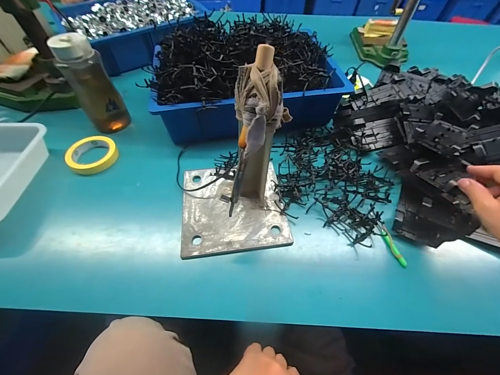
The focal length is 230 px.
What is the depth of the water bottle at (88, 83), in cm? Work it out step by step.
Endpoints: (59, 34), (120, 130)
Actual size ≈ 25.6 cm
Size in pixels = √((120 − 59)² + (130 − 34)²) = 114 px
Depth = focal length × actual size / size in pixels = 230 × 25.6 / 114 = 51.6 cm
